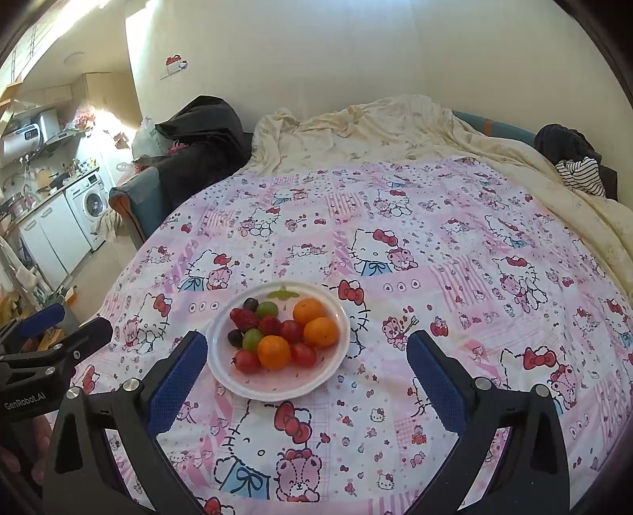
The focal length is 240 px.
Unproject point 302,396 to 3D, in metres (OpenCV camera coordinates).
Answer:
(-0.004, 0.154, 0.254)

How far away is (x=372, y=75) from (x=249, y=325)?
5.456 ft

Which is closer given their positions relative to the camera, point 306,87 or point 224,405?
point 224,405

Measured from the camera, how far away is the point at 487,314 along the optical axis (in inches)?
10.46

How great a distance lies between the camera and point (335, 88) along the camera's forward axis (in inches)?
50.05

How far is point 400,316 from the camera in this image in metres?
0.311

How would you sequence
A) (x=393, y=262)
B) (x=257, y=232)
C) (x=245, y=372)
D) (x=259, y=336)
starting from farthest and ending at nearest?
(x=257, y=232)
(x=393, y=262)
(x=259, y=336)
(x=245, y=372)

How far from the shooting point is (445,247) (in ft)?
1.301

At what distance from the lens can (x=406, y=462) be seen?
15.9 cm

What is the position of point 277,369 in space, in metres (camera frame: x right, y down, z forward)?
(-0.037, 0.137, 0.292)

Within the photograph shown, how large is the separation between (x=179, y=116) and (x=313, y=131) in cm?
77.8

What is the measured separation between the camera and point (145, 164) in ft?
2.224

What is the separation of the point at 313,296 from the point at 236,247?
0.762 ft

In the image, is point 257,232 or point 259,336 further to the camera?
point 257,232

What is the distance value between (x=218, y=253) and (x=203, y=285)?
111mm

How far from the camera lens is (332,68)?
119.2 cm

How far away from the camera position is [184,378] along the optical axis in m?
0.086
